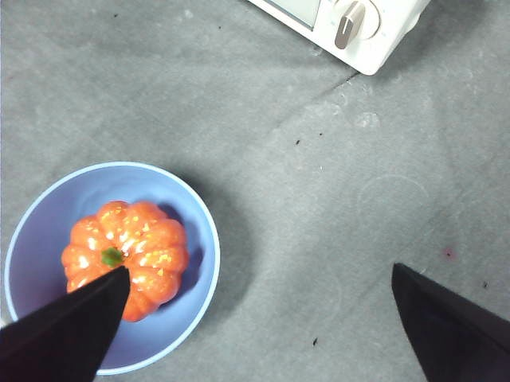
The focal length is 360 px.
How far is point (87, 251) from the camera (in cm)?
23.3
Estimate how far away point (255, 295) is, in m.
0.284
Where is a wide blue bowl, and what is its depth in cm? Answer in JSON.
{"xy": [34, 278], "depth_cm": 24.1}
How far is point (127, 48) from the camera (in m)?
0.336
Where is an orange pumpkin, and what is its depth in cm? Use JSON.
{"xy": [135, 236], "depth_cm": 23.6}
